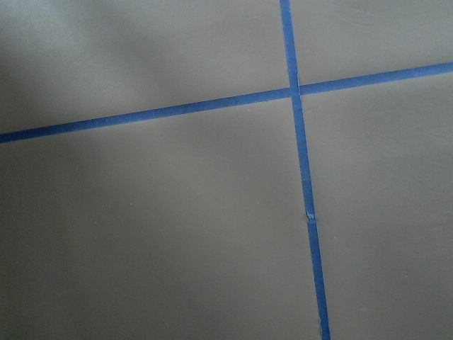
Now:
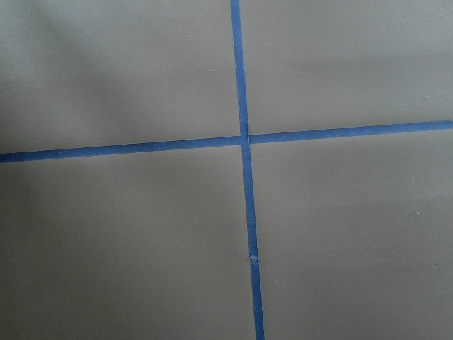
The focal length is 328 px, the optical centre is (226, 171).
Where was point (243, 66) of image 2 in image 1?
[289, 10]
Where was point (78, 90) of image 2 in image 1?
[118, 53]
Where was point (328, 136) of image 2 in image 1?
[388, 79]
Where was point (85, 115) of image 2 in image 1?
[128, 79]
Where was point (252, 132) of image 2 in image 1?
[302, 82]
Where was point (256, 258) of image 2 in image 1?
[313, 216]
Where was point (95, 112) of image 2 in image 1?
[137, 75]
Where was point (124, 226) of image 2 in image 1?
[176, 190]
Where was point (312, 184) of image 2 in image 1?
[371, 134]
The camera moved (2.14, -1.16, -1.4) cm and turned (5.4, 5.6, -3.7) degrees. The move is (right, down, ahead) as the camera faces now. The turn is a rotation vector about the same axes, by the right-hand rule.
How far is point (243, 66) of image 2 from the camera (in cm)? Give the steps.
Match in image 1: (289, 10)
Lens distortion: small
Corrected for the turn = (289, 10) rotated by (-5.4, -5.6, 3.7) degrees = (263, 52)
Parallax in x = 263 - 243 = 20 px
Pixels from centre = 263 - 226 = 37 px
Depth = (focal length * move right - pixels from centre * move ahead) / parallax = (328 * 2.14 - 37 * (-1.4)) / 20 = (701.92 - (-51.8)) / 20 = 753.72 / 20 = 37.7 cm
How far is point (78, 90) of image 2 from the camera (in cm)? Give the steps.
Match in image 1: (118, 53)
Lens distortion: small
Corrected for the turn = (118, 53) rotated by (-5.4, -5.6, 3.7) degrees = (92, 76)
Parallax in x = 92 - 78 = 14 px
Pixels from centre = 92 - 226 = -134 px
Depth = (focal length * move right - pixels from centre * move ahead) / parallax = (328 * 2.14 - (-134) * (-1.4)) / 14 = (701.92 - 187.6) / 14 = 514.32 / 14 = 36.7 cm
